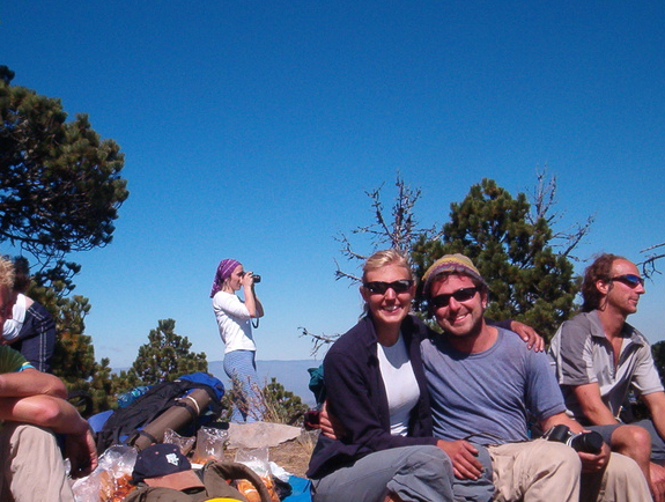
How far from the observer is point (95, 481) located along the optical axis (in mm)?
3598

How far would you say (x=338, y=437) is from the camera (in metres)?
2.68

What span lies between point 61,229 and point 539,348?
6478 mm

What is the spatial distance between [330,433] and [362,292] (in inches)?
25.0

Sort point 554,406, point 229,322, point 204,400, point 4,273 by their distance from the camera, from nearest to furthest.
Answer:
1. point 4,273
2. point 554,406
3. point 204,400
4. point 229,322

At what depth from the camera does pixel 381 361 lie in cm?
275

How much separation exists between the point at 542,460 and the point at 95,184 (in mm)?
6586

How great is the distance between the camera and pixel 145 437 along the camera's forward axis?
13.9 ft

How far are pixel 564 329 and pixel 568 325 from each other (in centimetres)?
3

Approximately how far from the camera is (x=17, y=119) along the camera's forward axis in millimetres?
6885

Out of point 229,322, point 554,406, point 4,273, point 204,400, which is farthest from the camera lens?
point 229,322

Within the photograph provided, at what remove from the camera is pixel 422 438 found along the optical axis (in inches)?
97.6

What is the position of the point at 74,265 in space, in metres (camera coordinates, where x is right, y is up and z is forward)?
(-3.25, -0.18, 7.77)

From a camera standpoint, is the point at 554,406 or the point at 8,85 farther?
the point at 8,85

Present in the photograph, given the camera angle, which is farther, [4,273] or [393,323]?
[393,323]

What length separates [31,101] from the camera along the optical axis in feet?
22.6

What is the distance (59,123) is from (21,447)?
19.8 feet

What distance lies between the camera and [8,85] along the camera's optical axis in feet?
23.1

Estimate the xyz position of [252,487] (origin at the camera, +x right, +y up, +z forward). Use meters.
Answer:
(-0.44, -1.32, 3.41)

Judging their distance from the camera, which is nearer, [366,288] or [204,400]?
[366,288]

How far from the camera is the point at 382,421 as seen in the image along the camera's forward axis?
263 cm

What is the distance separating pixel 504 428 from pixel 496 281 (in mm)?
3340

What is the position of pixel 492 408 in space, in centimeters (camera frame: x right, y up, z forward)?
(68, -68, 269)
